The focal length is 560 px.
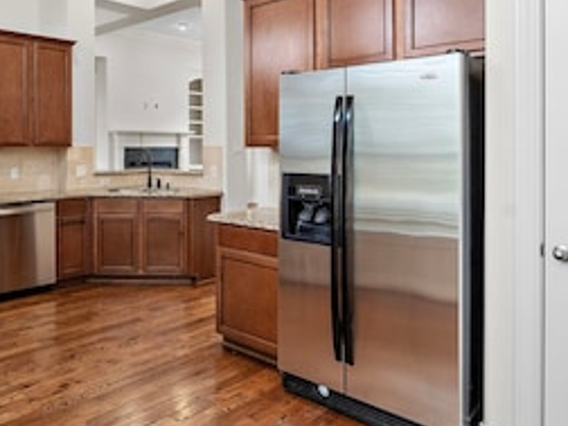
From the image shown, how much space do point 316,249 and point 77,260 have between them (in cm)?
306

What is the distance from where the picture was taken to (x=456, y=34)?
3013 mm

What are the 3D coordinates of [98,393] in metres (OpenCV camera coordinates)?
(-1.01, 0.94, 2.96)

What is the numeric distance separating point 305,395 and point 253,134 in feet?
5.53

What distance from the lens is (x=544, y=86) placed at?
2386 mm

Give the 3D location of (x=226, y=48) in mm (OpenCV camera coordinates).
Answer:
(-596, -1633, 5313)

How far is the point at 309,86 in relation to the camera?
2.90 metres

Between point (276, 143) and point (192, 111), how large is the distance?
20.2 feet

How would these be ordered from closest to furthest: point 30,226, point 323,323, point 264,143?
1. point 323,323
2. point 264,143
3. point 30,226

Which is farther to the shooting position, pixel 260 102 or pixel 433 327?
pixel 260 102

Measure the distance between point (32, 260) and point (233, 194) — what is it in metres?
2.03

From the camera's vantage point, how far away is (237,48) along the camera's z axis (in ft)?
17.8

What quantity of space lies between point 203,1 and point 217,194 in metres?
2.03

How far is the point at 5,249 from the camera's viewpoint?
14.5 ft

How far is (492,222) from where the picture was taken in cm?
257

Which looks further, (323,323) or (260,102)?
(260,102)

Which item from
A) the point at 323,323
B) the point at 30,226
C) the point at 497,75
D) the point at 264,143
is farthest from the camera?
the point at 30,226

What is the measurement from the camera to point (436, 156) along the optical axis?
2.57m

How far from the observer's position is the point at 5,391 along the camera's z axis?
114 inches

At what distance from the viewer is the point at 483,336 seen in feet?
9.07

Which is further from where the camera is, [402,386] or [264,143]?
[264,143]

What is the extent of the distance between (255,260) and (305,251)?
523 millimetres

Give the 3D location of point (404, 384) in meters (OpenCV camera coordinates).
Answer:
(0.49, 0.74, 2.78)
